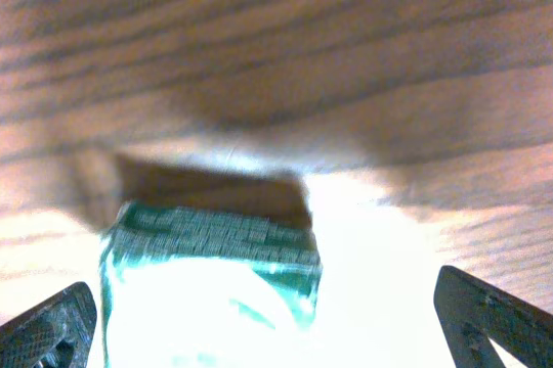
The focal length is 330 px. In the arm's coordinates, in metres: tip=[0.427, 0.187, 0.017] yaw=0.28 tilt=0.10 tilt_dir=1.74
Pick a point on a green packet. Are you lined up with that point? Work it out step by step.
Green packet: pixel (210, 274)
Going straight down, the gripper lands at: (255, 304)
Offset right in the picture ≈ -0.012 m
Offset up in the picture ≈ 0.013 m
Picture right, in the arm's axes = (cos(yaw), sin(yaw)) = (cos(0.28), sin(0.28)) = (0.961, 0.276)
Picture up, in the arm's axes = (-sin(yaw), cos(yaw)) = (-0.276, 0.961)
Move = offset right · picture right + offset up · picture up = -0.012 · (0.961, 0.276) + 0.013 · (-0.276, 0.961) = (-0.015, 0.009) m
Goal = tip + move = (0.427, 0.187) + (-0.015, 0.009) = (0.412, 0.196) m
Distance to move = √((-0.015)² + 0.009²) = 0.017 m
Lined up (within 0.02 m)? 0.017 < 0.02, so yes
